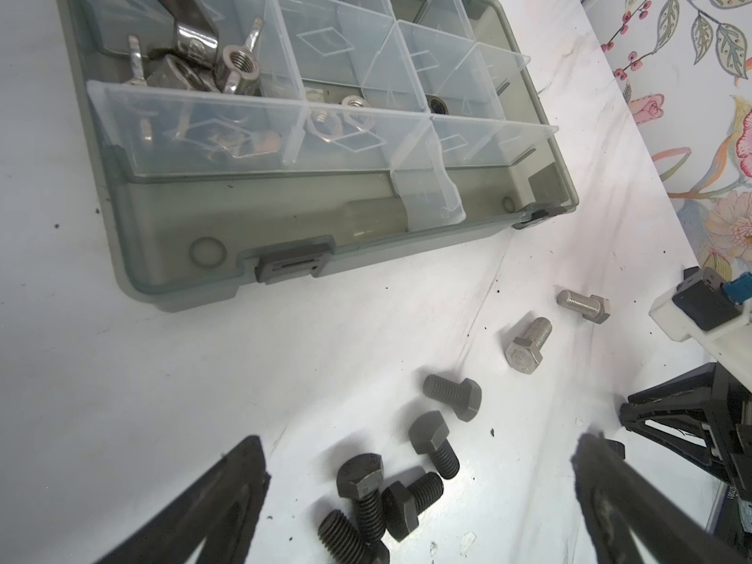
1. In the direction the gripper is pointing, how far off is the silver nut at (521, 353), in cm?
12.3
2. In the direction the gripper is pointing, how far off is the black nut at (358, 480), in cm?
3.1
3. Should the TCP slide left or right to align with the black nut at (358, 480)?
left
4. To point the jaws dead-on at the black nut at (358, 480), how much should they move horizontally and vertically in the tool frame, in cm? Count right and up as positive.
[-2.8, -6.0]
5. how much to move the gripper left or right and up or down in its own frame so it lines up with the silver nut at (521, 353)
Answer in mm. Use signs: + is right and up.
[+76, -67]
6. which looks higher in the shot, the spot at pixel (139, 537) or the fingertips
the fingertips
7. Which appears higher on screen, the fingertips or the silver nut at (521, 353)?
the silver nut at (521, 353)
